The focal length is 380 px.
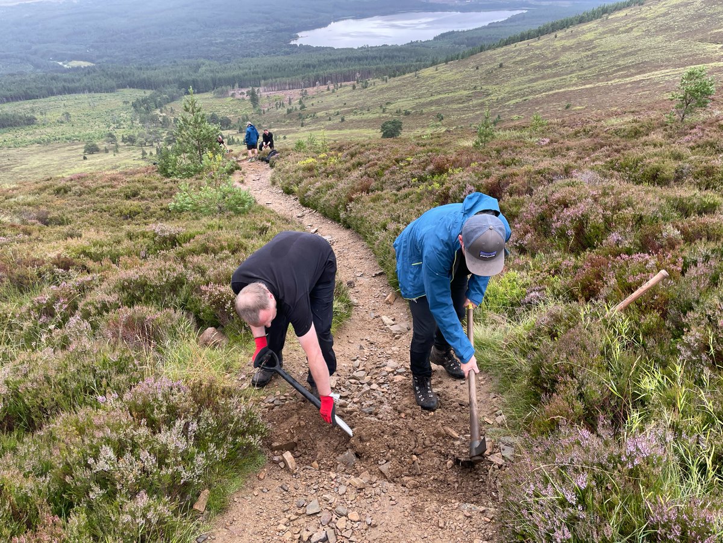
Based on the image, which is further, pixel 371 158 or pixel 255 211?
pixel 371 158

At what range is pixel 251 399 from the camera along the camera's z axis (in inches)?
154

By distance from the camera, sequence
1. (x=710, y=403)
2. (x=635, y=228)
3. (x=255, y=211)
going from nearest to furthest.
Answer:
(x=710, y=403), (x=635, y=228), (x=255, y=211)

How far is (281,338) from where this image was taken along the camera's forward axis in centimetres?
434

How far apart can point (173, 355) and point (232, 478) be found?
181cm

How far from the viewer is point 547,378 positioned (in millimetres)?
3707

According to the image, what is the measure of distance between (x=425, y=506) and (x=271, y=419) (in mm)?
1866

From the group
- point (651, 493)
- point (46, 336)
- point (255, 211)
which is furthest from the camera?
point (255, 211)

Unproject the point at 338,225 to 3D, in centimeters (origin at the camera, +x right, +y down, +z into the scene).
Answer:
(-69, -136, 1129)

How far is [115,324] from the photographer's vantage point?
514cm

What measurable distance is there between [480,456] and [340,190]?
33.5ft

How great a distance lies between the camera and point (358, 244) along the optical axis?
31.6ft

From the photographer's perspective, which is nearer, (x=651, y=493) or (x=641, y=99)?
(x=651, y=493)

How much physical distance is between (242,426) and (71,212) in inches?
636

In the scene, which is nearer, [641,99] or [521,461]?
[521,461]

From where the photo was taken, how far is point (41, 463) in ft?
9.71

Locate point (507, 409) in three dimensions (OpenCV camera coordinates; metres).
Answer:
(1.51, 1.42, 3.95)

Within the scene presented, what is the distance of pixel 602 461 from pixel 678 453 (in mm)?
592

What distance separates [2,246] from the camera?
30.5 ft

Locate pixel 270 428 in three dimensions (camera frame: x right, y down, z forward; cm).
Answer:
(-93, 161, 394)

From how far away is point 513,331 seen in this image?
462 centimetres

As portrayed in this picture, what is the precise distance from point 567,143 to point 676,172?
26.8 ft

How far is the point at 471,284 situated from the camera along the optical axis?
4.27m
